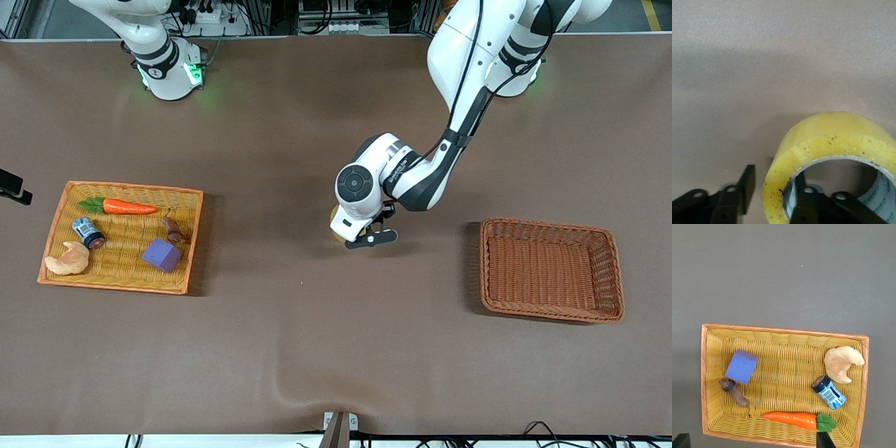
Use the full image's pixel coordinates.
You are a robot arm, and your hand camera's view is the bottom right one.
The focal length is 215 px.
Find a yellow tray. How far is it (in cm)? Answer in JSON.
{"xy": [784, 338], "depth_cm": 52.2}
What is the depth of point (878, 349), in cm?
54.7
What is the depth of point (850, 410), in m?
0.54
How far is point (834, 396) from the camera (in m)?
0.52
